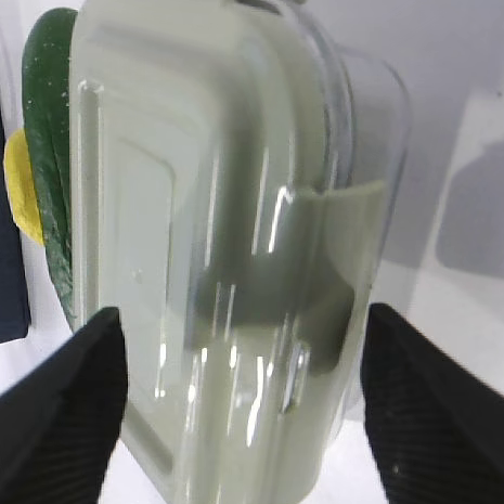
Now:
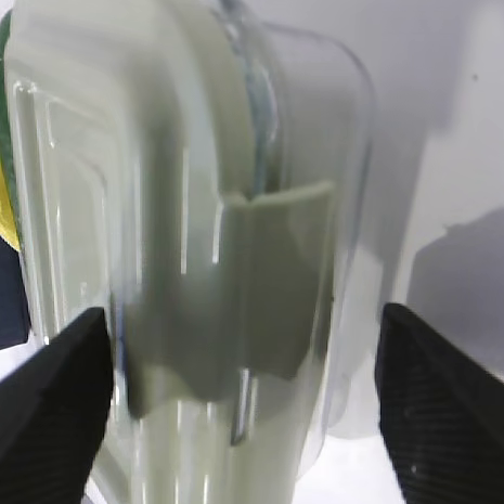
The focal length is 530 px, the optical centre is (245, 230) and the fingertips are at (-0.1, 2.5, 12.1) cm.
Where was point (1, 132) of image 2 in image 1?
[32, 128]
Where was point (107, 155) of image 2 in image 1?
[180, 151]
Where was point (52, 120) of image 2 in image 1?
[118, 115]
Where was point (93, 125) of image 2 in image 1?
[167, 124]
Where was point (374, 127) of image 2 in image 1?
[410, 137]
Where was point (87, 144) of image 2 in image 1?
[156, 141]
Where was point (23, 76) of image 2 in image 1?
[90, 76]
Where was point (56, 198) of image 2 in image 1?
[113, 190]
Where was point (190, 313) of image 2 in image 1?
[256, 287]
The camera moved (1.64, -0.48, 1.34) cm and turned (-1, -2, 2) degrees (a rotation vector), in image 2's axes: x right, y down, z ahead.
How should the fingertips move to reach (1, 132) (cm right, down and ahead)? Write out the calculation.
Match in image 1: (32, 128)
Lens distortion: small
Without the rotation = (32, 128) rotated by (1, 2, -2) degrees = (49, 127)
Shift in x = 49 - 1 = 48 px
Pixels from centre = 49 - 245 = -196 px
Depth = (focal length * move right - pixels from centre * move ahead) / shift = (530 * 1.64 - (-196) * 1.34) / 48 = (869.2 - (-262.64)) / 48 = 1131.84 / 48 = 23.6 cm
Right of the camera = (x - centre x) * depth / focal length = (1 - 245) * 23.6 / 530 = -10.9 cm
Down from the camera = (y - centre y) * depth / focal length = (132 - 230) * 23.6 / 530 = -4.4 cm
From the fingertips = (right, down, depth) - fingertips = (-10.9, -4.4, 23.6) - (-0.1, 2.5, 12.1) = (-10.8, -6.9, 11.5) cm
If I closed now, would that point be between the fingertips? no
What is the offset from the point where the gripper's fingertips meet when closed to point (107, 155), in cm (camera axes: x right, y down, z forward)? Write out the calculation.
Match in image 1: (180, 151)
Lens distortion: small
Without the rotation = (180, 151) rotated by (1, 2, -2) degrees = (196, 144)
Shift in x = 196 - 107 = 89 px
Pixels from centre = 196 - 245 = -49 px
Depth = (focal length * move right - pixels from centre * move ahead) / shift = (530 * 1.64 - (-49) * 1.34) / 89 = (869.2 - (-65.66)) / 89 = 934.86 / 89 = 10.5 cm
Right of the camera = (x - centre x) * depth / focal length = (107 - 245) * 10.5 / 530 = -2.7 cm
Down from the camera = (y - centre y) * depth / focal length = (155 - 230) * 10.5 / 530 = -1.5 cm
From the fingertips = (right, down, depth) - fingertips = (-2.7, -1.5, 10.5) - (-0.1, 2.5, 12.1) = (-2.6, -4.0, -1.6) cm
If I closed now, would that point be between the fingertips? no
